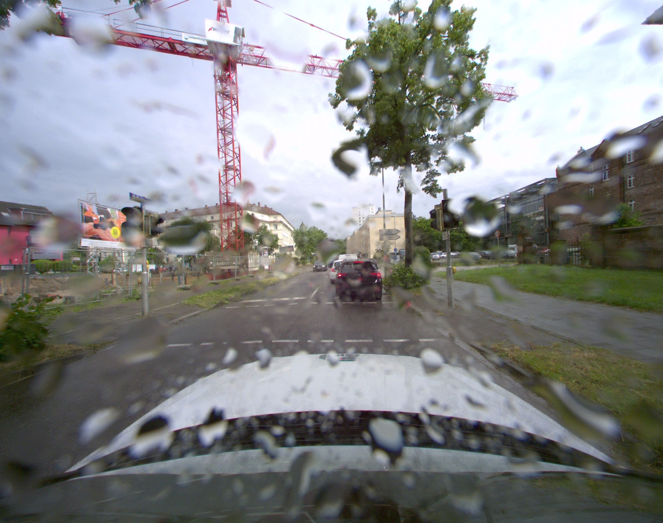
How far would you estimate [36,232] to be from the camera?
4464 centimetres

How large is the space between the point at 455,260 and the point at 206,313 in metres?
37.2

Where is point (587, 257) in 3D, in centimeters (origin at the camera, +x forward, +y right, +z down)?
(1573, 1592, -14)

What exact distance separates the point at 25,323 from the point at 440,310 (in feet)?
27.8

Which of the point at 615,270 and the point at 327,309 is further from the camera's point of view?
the point at 615,270

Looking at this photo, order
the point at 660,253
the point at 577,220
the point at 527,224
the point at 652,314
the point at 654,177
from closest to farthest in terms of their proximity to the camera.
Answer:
the point at 652,314
the point at 660,253
the point at 527,224
the point at 654,177
the point at 577,220

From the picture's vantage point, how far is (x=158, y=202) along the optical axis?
7578 mm

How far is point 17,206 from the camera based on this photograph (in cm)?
4538

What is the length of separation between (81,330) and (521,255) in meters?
25.9

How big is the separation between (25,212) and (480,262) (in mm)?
73548

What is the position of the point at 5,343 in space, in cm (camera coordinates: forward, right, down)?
(377, -502, 126)

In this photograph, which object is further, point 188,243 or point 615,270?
point 188,243

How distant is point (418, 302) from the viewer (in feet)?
27.2

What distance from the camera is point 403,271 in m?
10.8

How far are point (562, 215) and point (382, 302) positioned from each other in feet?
207

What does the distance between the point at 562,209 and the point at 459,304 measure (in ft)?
207

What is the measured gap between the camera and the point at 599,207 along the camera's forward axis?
142 feet

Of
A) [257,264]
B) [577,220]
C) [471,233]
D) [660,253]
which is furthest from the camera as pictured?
[471,233]

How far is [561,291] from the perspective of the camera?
744 centimetres

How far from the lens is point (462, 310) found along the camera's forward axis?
6519 millimetres

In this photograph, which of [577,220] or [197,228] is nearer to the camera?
[197,228]

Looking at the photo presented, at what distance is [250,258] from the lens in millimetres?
29239

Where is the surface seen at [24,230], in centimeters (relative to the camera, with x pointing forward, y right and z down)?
(4293, -5394, -505)
